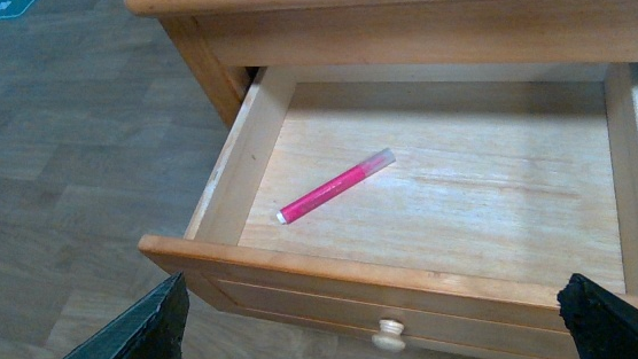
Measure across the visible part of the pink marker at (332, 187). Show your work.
Actual size ≈ 12.7 cm
Edges: (279, 219), (392, 153)
Size in pixels = √((392 − 279)² + (219 − 153)²) = 131 px
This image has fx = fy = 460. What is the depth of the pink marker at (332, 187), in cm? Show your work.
Distance = focal length × actual size / size in pixels = 460 × 12.7 / 131 = 44.6 cm
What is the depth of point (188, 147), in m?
1.00
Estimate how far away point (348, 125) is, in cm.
49.2
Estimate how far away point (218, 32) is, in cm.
40.4
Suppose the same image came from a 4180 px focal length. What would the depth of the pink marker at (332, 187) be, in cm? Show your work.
Distance = focal length × actual size / size in pixels = 4180 × 12.7 / 131 = 405.2 cm
